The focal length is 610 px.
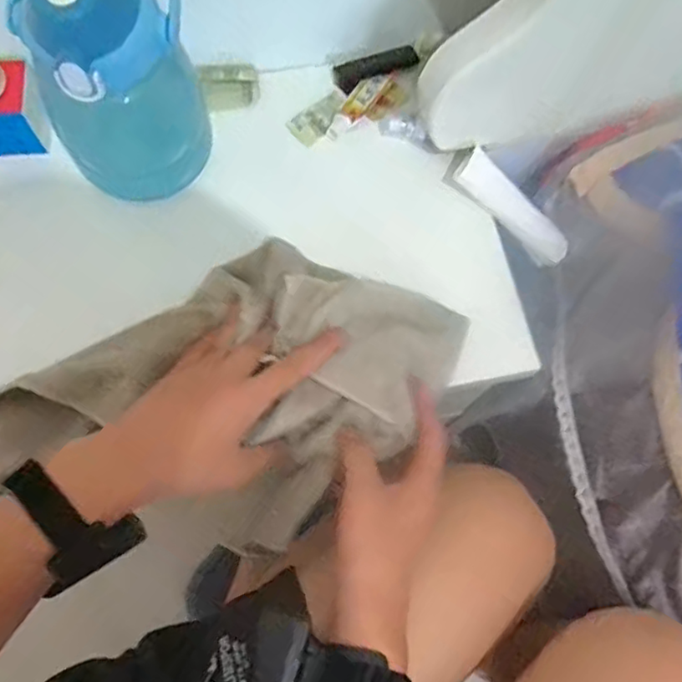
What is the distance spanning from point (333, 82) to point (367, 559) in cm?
44.2

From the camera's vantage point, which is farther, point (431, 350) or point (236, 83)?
point (236, 83)

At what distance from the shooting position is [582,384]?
560mm

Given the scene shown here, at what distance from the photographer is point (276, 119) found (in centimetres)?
56.9

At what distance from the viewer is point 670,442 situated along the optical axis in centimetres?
48.5

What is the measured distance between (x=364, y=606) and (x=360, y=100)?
1.441ft

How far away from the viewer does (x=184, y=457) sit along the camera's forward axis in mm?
400

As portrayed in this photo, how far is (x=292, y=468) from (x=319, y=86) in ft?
1.206

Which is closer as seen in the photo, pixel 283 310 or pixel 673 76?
pixel 283 310

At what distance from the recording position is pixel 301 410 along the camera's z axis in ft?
1.438

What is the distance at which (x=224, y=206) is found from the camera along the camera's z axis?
1.832ft

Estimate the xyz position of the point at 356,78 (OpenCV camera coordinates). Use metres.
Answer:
(0.015, -0.253, 0.583)

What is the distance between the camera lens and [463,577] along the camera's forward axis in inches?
17.08

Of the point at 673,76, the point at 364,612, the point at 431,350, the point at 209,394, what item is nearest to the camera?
the point at 364,612

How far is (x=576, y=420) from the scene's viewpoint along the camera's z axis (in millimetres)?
574

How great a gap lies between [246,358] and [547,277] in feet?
1.040

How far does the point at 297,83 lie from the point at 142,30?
21.5 cm

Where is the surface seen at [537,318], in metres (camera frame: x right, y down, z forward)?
(0.199, -0.022, 0.612)

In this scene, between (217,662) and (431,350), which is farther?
(431,350)

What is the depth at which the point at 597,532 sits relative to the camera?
1.866 ft

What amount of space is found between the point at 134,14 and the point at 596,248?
41.2 centimetres

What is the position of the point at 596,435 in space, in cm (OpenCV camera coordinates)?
(23.5, 8.7, 55.7)

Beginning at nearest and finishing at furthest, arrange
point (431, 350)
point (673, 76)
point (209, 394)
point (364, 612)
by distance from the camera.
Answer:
point (364, 612) < point (209, 394) < point (431, 350) < point (673, 76)
